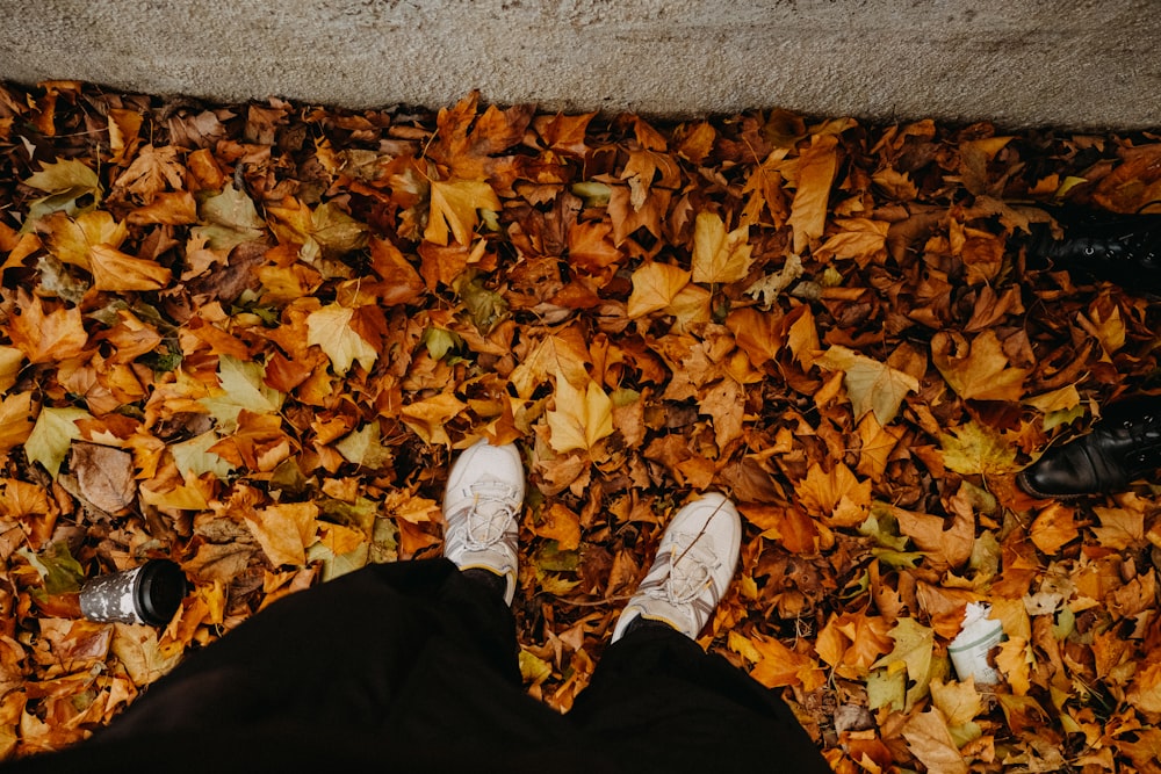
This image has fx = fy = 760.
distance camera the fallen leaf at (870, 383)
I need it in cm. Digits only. 99.4
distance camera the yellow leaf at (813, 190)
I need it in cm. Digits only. 101.1
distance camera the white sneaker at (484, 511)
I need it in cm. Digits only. 102.1
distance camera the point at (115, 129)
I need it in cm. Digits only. 103.6
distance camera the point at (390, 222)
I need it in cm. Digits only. 103.8
